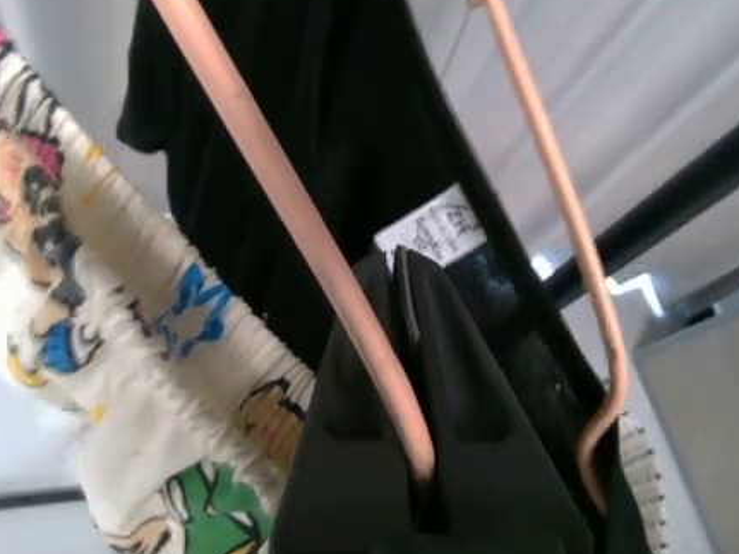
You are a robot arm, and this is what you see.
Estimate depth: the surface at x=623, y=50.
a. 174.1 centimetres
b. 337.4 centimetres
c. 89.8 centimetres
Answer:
c. 89.8 centimetres
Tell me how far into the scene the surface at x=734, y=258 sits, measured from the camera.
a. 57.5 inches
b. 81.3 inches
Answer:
a. 57.5 inches
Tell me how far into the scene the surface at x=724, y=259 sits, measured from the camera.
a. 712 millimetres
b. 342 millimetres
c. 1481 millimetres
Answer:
c. 1481 millimetres
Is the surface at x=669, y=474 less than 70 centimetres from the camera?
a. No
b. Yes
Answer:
a. No
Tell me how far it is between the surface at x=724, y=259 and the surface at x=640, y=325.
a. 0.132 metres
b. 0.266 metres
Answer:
b. 0.266 metres
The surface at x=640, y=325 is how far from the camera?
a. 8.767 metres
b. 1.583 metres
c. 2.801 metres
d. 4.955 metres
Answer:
b. 1.583 metres
